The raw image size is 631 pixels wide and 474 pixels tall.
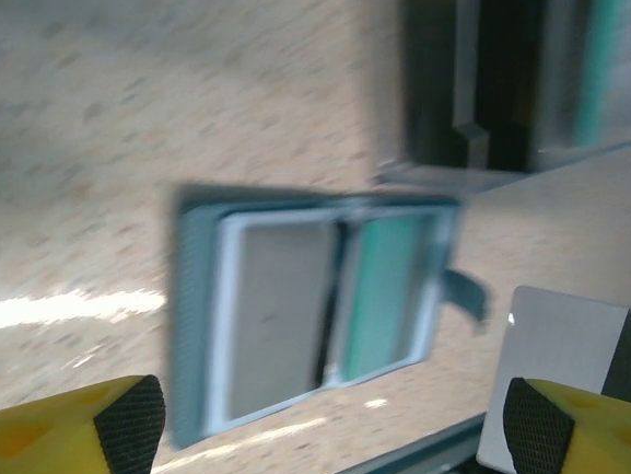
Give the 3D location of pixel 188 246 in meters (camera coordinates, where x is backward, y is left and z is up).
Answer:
(-0.149, 0.044, -0.003)

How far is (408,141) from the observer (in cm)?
20.2

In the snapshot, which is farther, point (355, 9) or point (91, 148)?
point (355, 9)

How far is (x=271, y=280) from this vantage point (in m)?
0.17

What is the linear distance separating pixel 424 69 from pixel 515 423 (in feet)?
0.50

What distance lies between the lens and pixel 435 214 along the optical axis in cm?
21.9

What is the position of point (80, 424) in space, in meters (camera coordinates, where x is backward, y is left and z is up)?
(-0.068, 0.038, -0.030)

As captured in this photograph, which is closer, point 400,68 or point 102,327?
point 102,327

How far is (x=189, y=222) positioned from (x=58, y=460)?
94 millimetres

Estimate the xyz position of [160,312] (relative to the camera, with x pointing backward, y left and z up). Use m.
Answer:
(-0.159, 0.058, -0.028)

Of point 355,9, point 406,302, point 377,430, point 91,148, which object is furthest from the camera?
point 377,430

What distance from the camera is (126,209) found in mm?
141

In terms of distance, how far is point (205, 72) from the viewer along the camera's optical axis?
141 millimetres

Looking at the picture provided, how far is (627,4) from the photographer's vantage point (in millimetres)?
166

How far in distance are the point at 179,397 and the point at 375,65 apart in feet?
0.51

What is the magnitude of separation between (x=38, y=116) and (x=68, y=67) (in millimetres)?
16

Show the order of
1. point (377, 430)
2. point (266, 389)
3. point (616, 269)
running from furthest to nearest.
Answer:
point (616, 269) > point (377, 430) > point (266, 389)

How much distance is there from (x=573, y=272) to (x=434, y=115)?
10.19 inches

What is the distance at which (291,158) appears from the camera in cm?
17.0

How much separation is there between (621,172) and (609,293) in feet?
0.50

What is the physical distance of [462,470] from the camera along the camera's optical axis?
36.3cm

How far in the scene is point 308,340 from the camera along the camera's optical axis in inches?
7.54

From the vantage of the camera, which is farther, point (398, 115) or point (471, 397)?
point (471, 397)
